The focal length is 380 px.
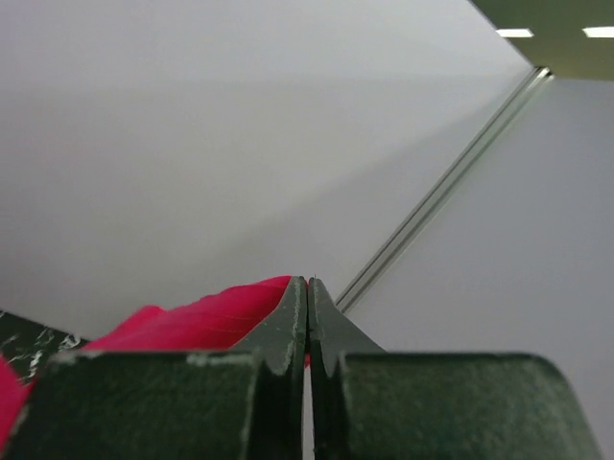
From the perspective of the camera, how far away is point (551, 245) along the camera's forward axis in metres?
0.502

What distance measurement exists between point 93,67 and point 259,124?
0.258m

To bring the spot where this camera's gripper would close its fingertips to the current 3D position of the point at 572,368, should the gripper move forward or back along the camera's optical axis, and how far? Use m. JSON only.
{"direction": "forward", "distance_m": 0.268}

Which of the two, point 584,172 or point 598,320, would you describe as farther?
point 584,172

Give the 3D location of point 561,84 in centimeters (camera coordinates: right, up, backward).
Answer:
(41.3, 24.6, -61.1)

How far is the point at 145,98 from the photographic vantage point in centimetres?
58.6

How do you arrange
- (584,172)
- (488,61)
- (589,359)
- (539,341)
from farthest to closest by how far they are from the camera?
(488,61)
(584,172)
(539,341)
(589,359)

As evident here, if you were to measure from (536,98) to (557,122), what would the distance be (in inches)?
3.15

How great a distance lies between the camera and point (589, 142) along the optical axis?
525 millimetres

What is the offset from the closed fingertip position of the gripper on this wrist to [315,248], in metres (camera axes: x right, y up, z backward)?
(0.010, -0.010, -0.614)

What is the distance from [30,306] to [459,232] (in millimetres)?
831

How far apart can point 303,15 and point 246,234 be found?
1.267 ft

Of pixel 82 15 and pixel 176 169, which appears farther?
pixel 176 169

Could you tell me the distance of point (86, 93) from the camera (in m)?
0.571

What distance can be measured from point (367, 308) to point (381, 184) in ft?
0.811

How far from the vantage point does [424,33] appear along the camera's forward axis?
59.9 centimetres

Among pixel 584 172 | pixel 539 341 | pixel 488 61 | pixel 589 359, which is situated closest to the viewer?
pixel 589 359

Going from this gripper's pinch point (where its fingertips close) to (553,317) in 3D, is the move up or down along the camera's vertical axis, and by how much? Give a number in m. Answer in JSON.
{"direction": "down", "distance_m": 0.084}

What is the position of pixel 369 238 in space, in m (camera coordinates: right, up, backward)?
(0.120, -0.008, -0.769)

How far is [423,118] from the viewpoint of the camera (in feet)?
2.182

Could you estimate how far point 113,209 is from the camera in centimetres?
66.5

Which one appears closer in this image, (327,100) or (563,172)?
(563,172)

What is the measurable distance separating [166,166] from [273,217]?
210 mm

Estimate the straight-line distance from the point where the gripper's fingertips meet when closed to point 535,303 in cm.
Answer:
45.0

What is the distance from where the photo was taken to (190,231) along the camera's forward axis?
0.707 metres

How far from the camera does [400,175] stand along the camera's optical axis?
711 millimetres

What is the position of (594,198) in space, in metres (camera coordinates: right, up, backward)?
(0.369, 0.046, -0.484)
